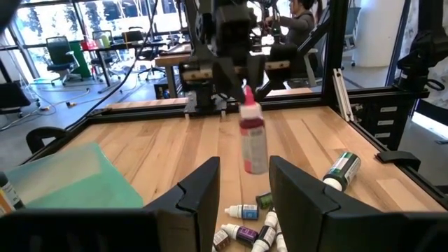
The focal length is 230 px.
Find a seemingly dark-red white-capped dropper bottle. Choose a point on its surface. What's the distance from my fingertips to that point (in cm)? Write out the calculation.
Where the fingertips would meet: at (246, 167), depth ~ 11.0 cm
Seemingly dark-red white-capped dropper bottle: at (253, 138), depth ~ 29.7 cm
Forward = object depth - fingertip depth = 29.7 - 11.0 = 18.7 cm
Right of the fingertips ~ 2.6 cm
Down from the fingertips ~ -0.5 cm
Total distance = sqrt(forward**2 + right**2 + down**2) = sqrt(18.7**2 + 2.6**2 + (-0.5)**2) = 18.9 cm
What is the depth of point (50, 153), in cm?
53.6
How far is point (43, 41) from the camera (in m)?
4.273
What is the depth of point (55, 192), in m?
0.409
